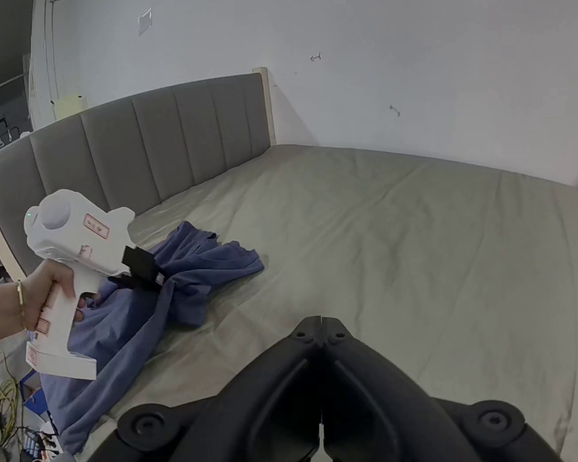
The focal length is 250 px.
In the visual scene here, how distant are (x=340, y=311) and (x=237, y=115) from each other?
883 mm

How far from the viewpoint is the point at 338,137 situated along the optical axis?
1025mm

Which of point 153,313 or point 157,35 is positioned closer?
point 153,313

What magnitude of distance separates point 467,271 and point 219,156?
2.883 ft

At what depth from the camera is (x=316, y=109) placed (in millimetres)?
1008

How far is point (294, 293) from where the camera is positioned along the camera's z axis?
0.374 m

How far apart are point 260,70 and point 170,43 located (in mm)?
835

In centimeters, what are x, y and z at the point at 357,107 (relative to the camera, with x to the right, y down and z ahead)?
(26.7, -50.1, 90.5)

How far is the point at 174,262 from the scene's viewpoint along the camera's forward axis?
0.400m

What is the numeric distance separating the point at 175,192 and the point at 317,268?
60.7cm

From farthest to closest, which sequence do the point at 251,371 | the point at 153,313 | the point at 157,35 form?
the point at 157,35 → the point at 153,313 → the point at 251,371

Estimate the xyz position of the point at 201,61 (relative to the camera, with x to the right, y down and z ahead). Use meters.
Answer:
(-0.534, -0.954, 1.179)

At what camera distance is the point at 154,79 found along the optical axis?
1.462 metres

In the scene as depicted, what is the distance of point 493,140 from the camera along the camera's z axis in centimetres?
66.7

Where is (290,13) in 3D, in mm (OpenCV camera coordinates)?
(-24, -922, 808)

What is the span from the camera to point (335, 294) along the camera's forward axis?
1.182ft

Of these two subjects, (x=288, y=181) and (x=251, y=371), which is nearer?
(x=251, y=371)

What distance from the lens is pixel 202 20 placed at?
1.024 metres

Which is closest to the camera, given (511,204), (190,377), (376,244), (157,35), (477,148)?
(190,377)

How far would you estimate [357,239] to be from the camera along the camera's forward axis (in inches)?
18.29

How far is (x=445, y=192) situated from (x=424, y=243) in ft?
0.850

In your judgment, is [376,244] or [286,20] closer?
[376,244]

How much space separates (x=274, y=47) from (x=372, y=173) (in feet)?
2.490
